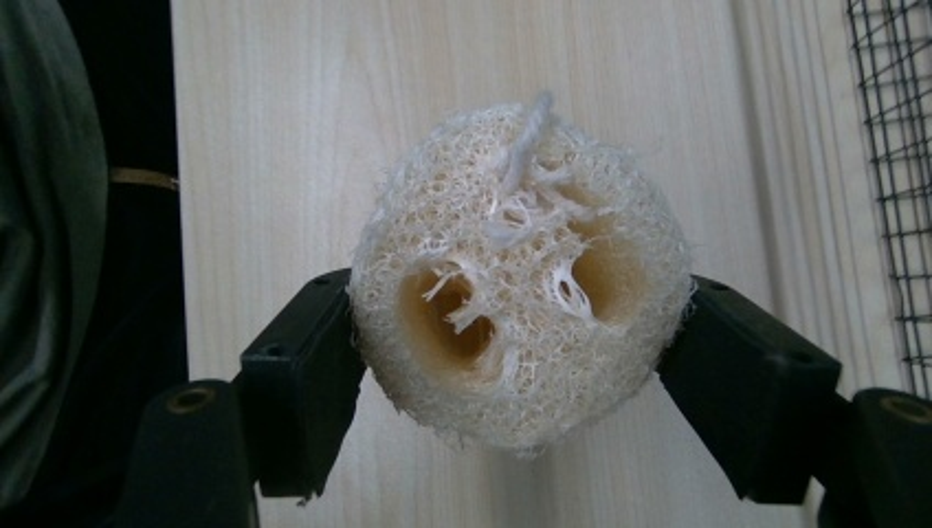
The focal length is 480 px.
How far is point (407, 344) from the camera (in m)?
0.074
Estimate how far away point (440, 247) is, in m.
0.070
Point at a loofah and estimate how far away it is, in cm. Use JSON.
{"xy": [522, 282], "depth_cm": 7.1}
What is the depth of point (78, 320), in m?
0.262
